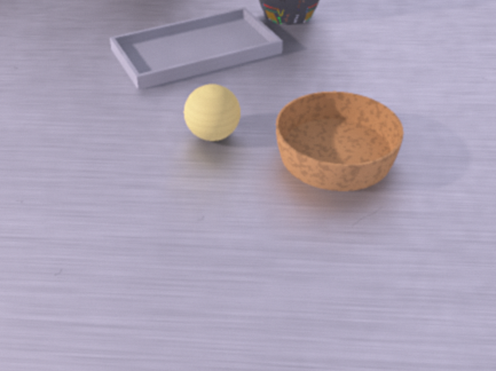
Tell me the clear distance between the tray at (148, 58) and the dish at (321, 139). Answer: 99 mm
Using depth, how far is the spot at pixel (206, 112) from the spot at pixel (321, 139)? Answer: 84 mm
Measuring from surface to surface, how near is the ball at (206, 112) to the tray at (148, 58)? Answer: 63 mm
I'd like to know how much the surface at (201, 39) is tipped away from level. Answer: 0°
